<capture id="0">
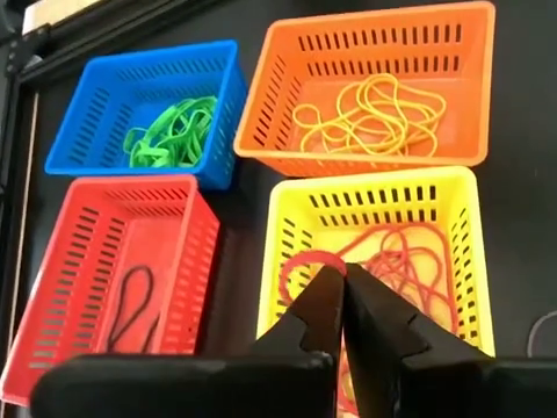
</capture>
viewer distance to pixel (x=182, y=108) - 33.0cm
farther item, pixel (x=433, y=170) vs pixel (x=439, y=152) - pixel (x=439, y=152)
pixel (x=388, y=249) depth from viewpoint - 23.9cm
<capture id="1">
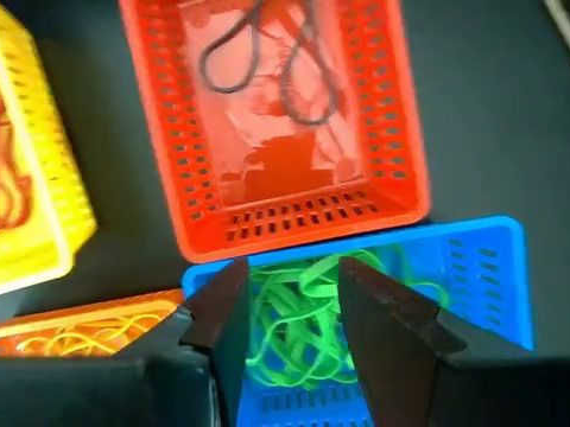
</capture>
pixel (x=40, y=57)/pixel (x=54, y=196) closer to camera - pixel (x=54, y=196)
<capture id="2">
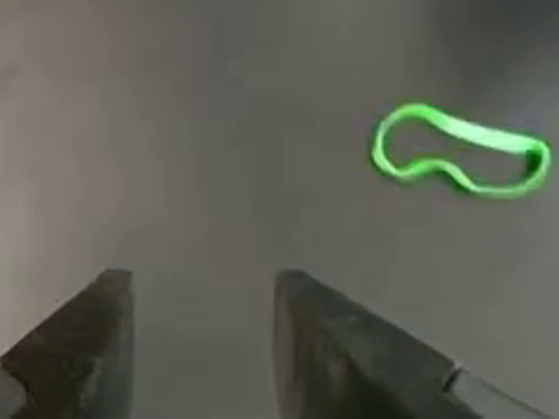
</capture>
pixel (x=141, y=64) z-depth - 31.2cm
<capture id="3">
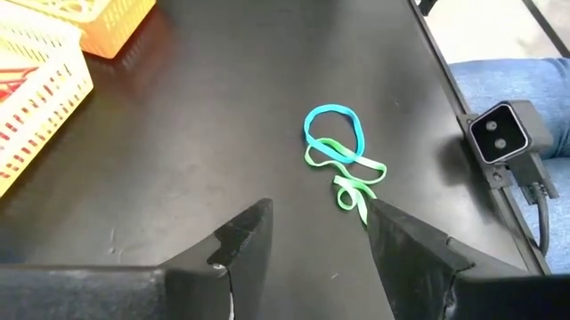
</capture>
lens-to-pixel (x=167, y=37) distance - 29.0cm
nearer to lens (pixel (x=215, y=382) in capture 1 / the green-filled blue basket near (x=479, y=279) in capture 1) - pixel (x=215, y=382) in capture 1
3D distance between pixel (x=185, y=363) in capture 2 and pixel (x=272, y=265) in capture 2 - 5.2cm
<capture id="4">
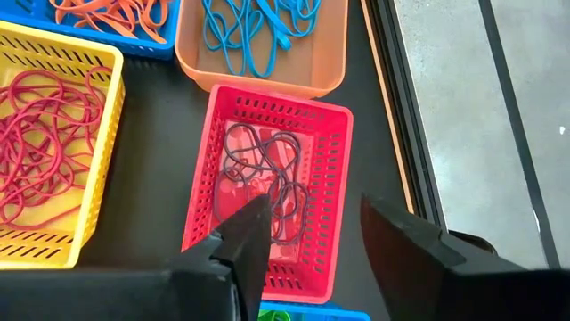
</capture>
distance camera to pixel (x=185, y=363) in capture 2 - 29.7cm
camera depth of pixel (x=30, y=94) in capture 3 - 19.2cm
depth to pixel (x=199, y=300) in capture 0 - 26.7cm
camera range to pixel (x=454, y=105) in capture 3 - 30.2cm
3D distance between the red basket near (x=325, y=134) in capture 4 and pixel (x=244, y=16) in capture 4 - 13.6cm
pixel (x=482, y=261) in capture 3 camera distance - 6.4cm
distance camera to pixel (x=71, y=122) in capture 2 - 30.2cm
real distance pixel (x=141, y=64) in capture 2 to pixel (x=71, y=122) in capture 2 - 3.9cm
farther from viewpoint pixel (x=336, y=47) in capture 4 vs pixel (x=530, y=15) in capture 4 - pixel (x=530, y=15) in capture 4
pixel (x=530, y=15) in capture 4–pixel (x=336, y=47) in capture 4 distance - 181.2cm
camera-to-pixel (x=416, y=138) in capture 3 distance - 27.8cm
